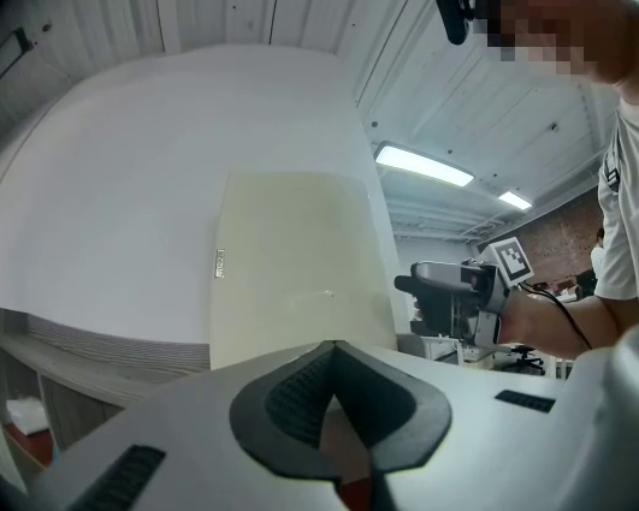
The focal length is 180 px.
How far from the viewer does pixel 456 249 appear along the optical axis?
4011 millimetres

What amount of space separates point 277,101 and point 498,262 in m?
0.735

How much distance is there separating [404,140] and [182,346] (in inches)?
84.68

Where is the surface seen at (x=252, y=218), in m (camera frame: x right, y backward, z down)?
(-0.094, -0.243, -0.051)

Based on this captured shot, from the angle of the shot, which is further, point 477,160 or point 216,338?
point 477,160

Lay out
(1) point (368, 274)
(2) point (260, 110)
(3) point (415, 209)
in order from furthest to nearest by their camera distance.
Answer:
(3) point (415, 209) > (2) point (260, 110) > (1) point (368, 274)

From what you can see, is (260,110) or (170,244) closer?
(170,244)

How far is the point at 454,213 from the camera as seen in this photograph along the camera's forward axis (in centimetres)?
277.8

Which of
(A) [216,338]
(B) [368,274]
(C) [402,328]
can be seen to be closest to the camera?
(A) [216,338]

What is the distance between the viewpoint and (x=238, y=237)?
0.231m

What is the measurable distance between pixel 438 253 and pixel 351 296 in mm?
4531

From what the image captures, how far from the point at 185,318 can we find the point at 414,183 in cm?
270.2

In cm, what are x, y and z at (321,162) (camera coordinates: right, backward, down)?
(0.4, -43.7, -24.0)

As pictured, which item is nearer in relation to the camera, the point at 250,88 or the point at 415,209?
the point at 250,88

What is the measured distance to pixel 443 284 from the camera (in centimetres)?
20.0

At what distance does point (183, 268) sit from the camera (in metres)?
0.292

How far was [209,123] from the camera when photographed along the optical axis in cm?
41.1

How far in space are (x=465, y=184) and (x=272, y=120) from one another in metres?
2.075

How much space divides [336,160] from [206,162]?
329 mm

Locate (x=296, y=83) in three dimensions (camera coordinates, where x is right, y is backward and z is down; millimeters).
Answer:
(-105, -569, -703)

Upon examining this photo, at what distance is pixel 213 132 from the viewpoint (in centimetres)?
40.2

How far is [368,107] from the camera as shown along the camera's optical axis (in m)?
1.231

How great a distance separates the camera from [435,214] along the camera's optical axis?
277.3 cm
